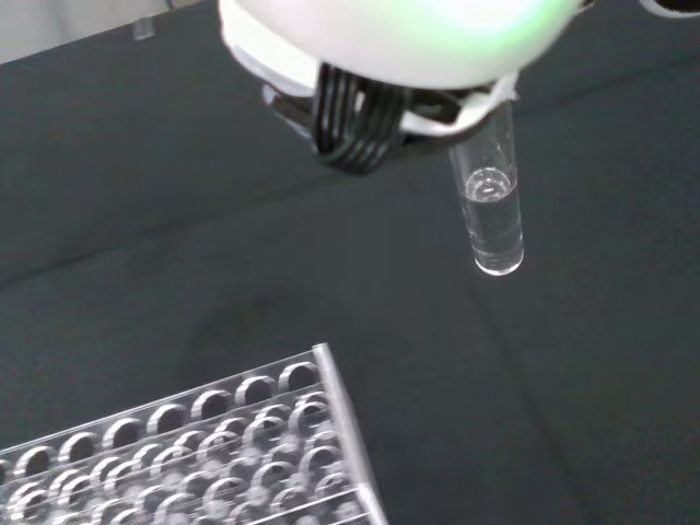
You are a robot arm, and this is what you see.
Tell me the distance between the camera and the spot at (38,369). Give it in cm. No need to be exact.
47
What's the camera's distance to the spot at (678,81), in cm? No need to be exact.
54
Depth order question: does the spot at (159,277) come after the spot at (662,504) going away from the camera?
yes
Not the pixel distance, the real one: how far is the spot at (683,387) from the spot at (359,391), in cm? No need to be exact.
19
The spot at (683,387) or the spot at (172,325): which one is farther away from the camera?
spot at (172,325)
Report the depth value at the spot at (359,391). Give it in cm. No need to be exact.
42
